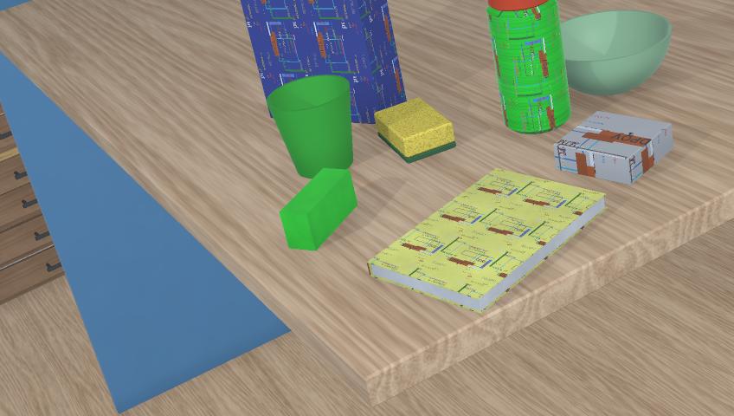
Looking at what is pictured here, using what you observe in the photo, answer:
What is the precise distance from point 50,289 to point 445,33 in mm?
1723

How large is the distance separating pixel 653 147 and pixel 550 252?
0.562 ft

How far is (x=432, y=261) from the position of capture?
100.2 cm

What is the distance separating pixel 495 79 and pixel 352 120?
174 millimetres

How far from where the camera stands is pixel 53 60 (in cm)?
172.9

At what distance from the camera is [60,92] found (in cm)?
160.2

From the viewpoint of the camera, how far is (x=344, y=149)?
120.8cm

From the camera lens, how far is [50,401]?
249.5 cm

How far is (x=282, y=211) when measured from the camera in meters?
1.083

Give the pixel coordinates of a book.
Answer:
[487, 238]

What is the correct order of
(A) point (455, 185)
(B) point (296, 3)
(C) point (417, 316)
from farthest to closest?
(B) point (296, 3) → (A) point (455, 185) → (C) point (417, 316)

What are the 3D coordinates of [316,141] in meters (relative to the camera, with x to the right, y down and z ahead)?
(-0.051, -0.067, 1.188)

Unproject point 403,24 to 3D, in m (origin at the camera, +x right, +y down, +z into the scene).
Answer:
(0.049, -0.244, 1.567)

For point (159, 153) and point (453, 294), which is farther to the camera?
point (159, 153)

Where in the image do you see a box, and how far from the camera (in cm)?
[614,146], 108.9 cm

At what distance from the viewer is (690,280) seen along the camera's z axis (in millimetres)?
2422

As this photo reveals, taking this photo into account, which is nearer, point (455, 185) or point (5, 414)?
point (455, 185)

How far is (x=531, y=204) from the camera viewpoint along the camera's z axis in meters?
1.052

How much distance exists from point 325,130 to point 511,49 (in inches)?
7.92
